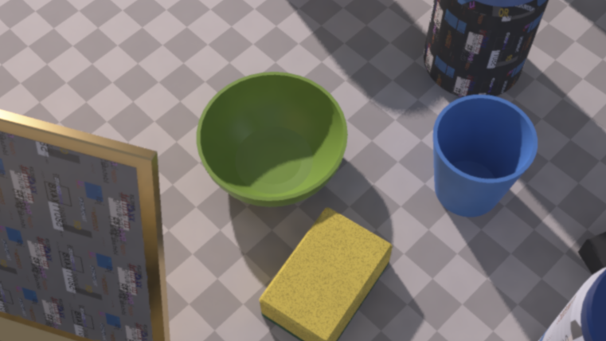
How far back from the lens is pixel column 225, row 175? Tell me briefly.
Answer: The depth is 63.9 cm.
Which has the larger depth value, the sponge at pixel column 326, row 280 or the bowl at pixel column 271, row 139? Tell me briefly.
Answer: The bowl lies farther out.
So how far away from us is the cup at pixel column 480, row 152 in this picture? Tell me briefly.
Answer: Roughly 64.4 cm from the viewpoint.
